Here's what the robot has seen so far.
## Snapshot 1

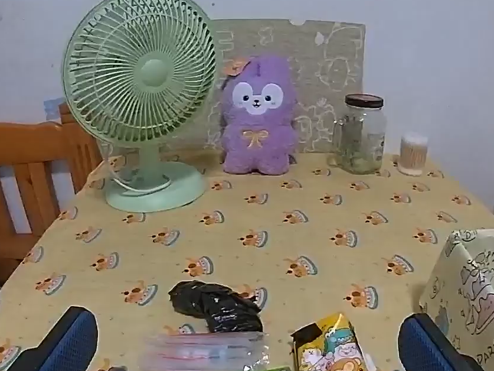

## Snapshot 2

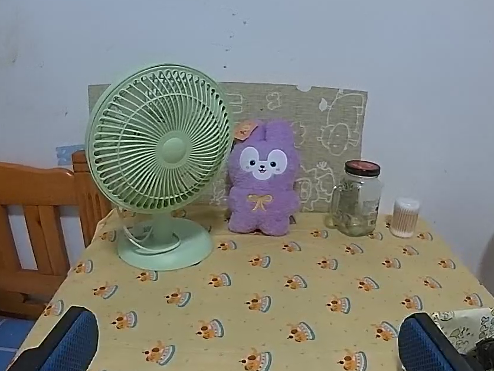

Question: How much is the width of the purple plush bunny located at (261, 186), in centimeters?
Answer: 13.0 centimeters.

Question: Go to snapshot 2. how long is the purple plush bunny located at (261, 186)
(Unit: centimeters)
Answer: 22.3 centimeters.

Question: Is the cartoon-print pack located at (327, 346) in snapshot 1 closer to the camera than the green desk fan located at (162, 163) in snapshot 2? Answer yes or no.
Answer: Yes.

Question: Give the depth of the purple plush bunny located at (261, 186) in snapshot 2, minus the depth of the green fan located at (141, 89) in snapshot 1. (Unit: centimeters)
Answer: 26.4 centimeters.

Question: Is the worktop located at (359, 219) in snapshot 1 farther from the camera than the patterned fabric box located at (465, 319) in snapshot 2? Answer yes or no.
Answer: Yes.

